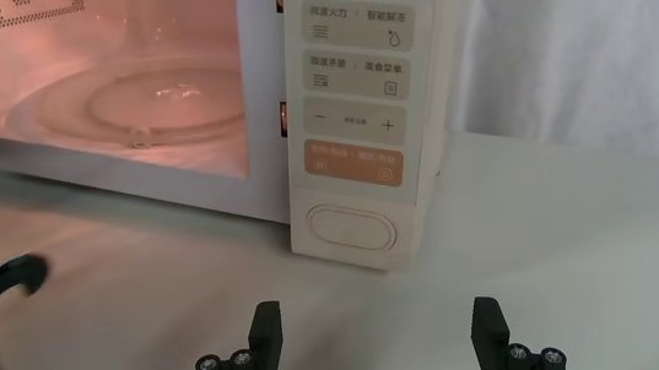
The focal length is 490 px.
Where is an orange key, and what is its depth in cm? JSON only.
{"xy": [354, 163], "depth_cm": 28.1}
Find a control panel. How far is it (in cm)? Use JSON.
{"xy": [354, 226], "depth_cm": 30.1}
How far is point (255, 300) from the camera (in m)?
0.301
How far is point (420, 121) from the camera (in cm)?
26.0
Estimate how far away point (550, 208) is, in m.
0.406
